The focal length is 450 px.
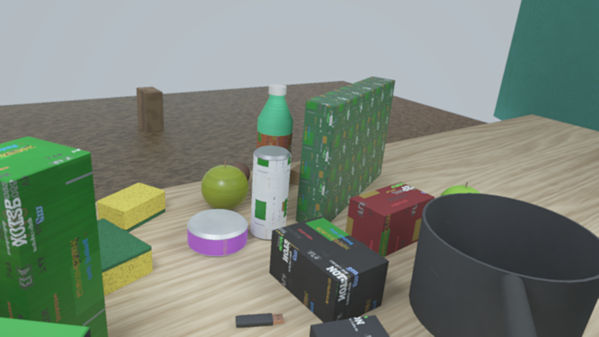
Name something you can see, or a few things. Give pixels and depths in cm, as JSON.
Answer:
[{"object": "can", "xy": [269, 190], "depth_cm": 64.2}, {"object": "box", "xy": [387, 217], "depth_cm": 62.8}, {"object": "pot", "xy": [509, 245], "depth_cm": 62.1}]

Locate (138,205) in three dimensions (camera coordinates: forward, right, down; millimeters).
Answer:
(670, -238, 55)

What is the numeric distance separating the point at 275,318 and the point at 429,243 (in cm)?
19.2

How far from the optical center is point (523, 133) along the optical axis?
1372 millimetres

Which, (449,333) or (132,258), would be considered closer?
(449,333)

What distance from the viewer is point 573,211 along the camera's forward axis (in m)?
0.864

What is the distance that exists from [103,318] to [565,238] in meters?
0.532

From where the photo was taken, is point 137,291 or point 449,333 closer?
point 449,333

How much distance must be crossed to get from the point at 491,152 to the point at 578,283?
0.789 m

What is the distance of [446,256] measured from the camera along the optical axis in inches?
18.84

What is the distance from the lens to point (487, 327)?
1.523 ft

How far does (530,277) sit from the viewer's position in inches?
16.96

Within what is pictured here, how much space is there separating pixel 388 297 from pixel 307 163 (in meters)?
0.233

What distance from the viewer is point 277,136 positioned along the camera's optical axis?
77.2cm

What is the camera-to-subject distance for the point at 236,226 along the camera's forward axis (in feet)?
2.096

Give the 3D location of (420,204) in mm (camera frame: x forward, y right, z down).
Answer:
(676, 180, 54)

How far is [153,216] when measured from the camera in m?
0.707

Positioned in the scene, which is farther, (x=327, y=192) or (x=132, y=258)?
(x=327, y=192)
